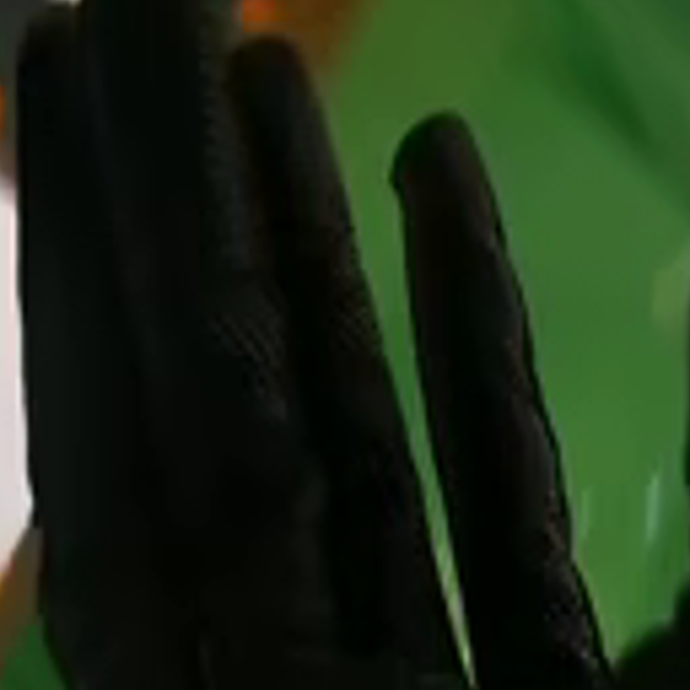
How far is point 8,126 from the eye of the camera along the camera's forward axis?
25.7 centimetres

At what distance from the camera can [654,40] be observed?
1326 millimetres

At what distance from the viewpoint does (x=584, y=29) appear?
4.429ft

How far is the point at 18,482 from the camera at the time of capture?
14.99 inches

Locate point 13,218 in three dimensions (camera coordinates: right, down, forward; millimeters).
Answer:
(-149, -32, 282)

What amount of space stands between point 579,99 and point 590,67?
0.049 m

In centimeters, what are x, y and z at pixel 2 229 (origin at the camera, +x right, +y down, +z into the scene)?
(-15.3, -2.9, 28.0)

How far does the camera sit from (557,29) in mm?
1371

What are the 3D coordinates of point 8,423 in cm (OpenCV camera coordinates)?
(-18.6, 2.4, 34.6)

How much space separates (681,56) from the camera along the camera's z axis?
1.321 m

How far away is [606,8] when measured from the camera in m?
1.336

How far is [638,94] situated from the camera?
1323 millimetres

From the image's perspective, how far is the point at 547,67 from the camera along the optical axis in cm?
136.0
